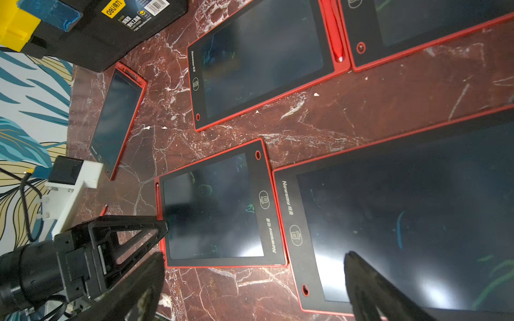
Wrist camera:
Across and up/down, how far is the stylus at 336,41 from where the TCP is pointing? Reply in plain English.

8.8 cm right and 10.6 cm up to line up with the stylus at 336,41.

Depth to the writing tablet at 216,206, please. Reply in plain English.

Roughly 25.5 cm from the viewpoint.

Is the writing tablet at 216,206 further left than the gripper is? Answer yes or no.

Yes.

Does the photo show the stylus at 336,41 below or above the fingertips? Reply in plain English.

In the photo, the stylus at 336,41 is above the fingertips.

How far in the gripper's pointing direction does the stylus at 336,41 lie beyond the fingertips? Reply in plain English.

About 16.4 cm along the axis.

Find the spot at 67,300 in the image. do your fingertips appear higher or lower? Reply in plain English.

The fingertips are higher in the image.

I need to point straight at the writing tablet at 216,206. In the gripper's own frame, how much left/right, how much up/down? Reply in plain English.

In the end effector's frame, pointing the fingers straight at the writing tablet at 216,206 calls for a shift of 5.2 cm left and 8.3 cm down.

